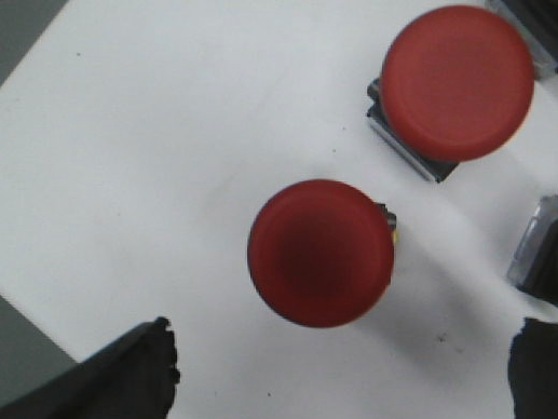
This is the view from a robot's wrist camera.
Is a finger opening of 5 cm too small for the red button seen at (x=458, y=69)? Answer: No
Which way must the red button move to be centred horizontally in the photo, right or left? Answer: Left
